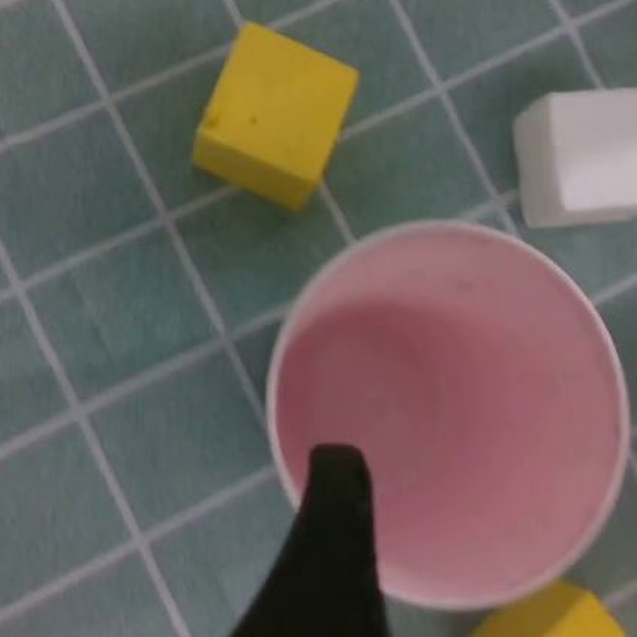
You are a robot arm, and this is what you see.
If the yellow cube @ [281, 101] and the white cube @ [586, 146] swapped places, would the yellow cube @ [281, 101] end up farther right in the picture?

yes

If the robot must leave behind whichever item appears nearer the bottom of the photo, which of the yellow cube @ [281, 101] or the pink cup @ [439, 351] does it take?

the yellow cube

Which way, left or right, would the pink cup @ [439, 351] travel in the picture if someone kicked it straight away from the yellow cube @ [281, 101]?

right

In a top-to-bottom list of what's in the photo, would the pink cup @ [439, 351] be placed after the yellow cube @ [281, 101]?

yes

Which direction should the pink cup @ [439, 351] be nudged, left or right, to bring it sideways toward the white cube @ [586, 146] in the picture?

right

